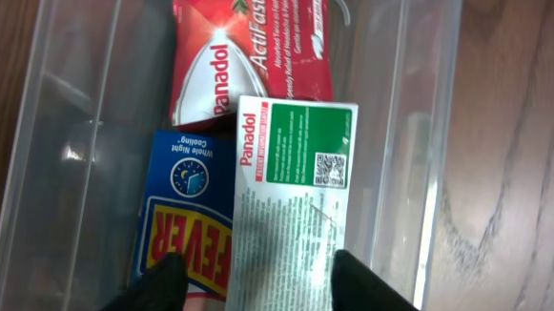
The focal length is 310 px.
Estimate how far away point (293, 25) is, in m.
0.153
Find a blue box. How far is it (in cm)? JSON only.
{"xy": [177, 222], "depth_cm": 16.1}
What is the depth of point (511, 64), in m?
0.184
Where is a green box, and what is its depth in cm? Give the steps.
Pixel: (292, 204)
Endpoints: (234, 211), (345, 219)
Size in pixels = sqrt((345 - 234)^2 + (219 - 211)^2) = 111 px
Physical size: about 4.5 cm
Distance = focal length * physical size / size in pixels = 310 * 4.5 / 111 = 12.6 cm
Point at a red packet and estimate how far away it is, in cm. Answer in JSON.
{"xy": [240, 62], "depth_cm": 15.2}
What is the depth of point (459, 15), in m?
0.189
